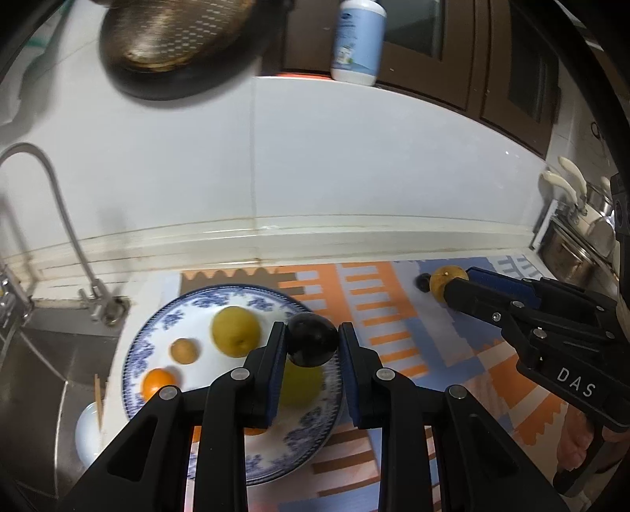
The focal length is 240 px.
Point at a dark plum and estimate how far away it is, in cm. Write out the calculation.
Location: (312, 345)
Edges: (312, 312), (312, 368)
Size in pixels = 368 - 312 = 56 px
Real size ≈ 2.8 cm
Depth = focal length · real size / size in pixels = 240 · 2.8 / 56 = 12.0 cm
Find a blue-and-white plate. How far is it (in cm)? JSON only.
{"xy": [157, 335], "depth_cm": 21.5}
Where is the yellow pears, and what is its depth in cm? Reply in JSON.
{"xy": [236, 330], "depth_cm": 20.1}
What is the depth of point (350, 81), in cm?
23.1
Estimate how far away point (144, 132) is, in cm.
20.4
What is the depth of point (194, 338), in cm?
22.6
